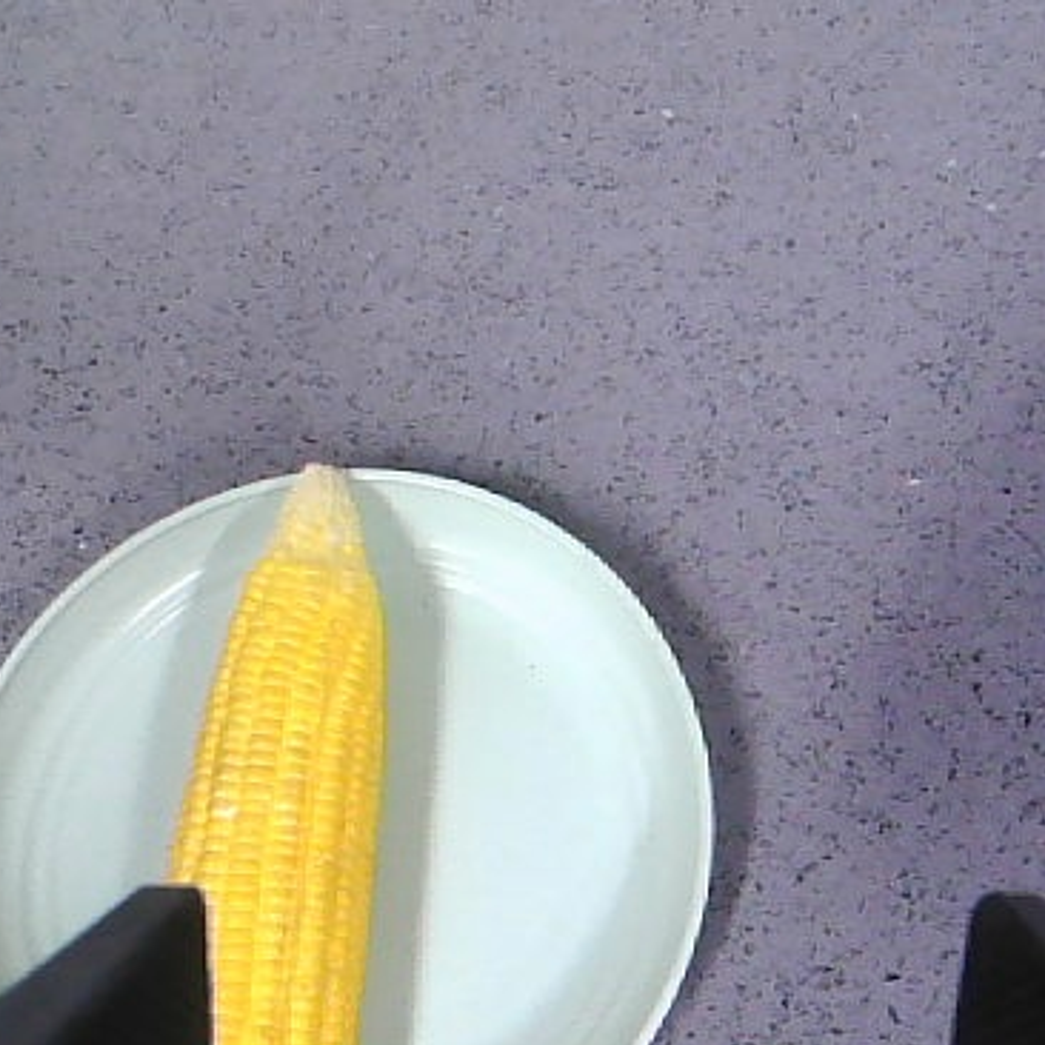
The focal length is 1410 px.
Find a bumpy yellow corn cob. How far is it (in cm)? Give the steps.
Location: (281, 815)
Edge pixels: (177, 832), (371, 848)
Span in the image = √((371 − 177)² + (848 − 832)²) = 195 px
True span ≈ 4.5 cm
Depth = focal length × true span / span in the image = 1410 × 4.5 / 195 = 32.5 cm
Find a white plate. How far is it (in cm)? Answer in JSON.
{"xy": [546, 840], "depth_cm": 36.4}
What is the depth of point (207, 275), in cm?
45.5
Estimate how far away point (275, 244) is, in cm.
45.7
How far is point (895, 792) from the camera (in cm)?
36.7
